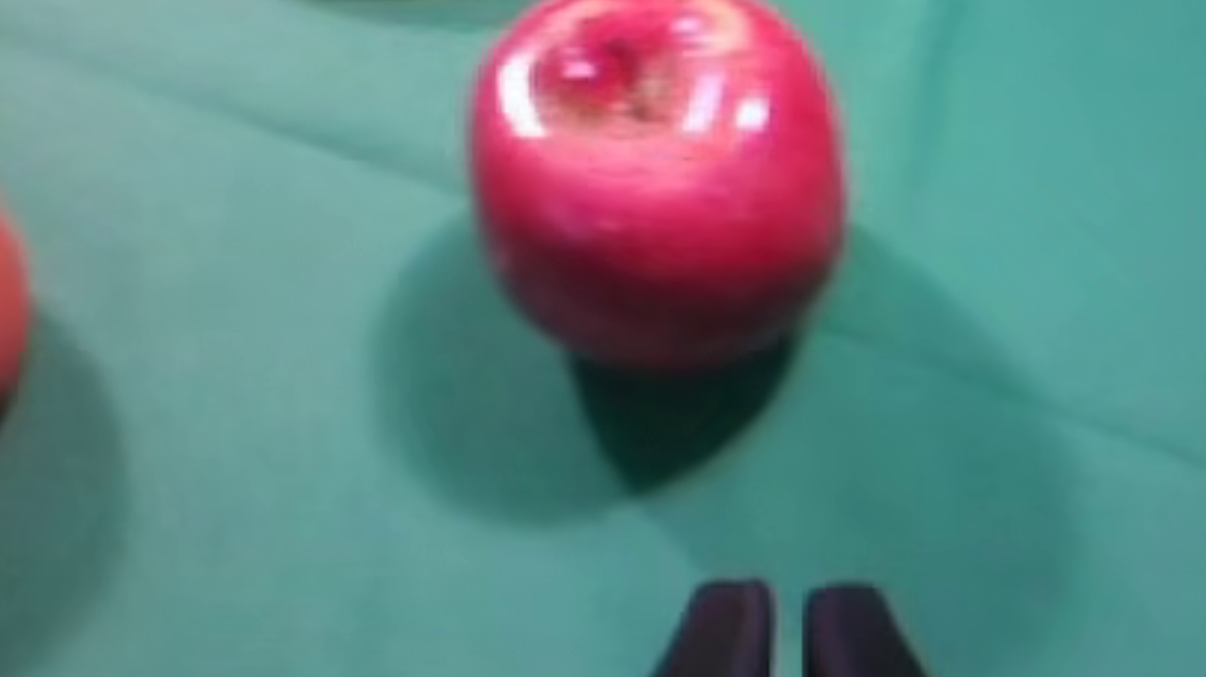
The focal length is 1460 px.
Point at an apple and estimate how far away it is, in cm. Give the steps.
Position in the image: (654, 155)
Opposite edges: (473, 191), (840, 153)
Apparent span = √((840 - 473)² + (191 - 153)²) = 369 px
True span ≈ 7.0 cm
Depth = focal length · true span / apparent span = 1460 · 7.0 / 369 = 27.7 cm
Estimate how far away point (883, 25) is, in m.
0.369
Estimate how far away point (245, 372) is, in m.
0.322
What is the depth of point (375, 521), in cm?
30.2
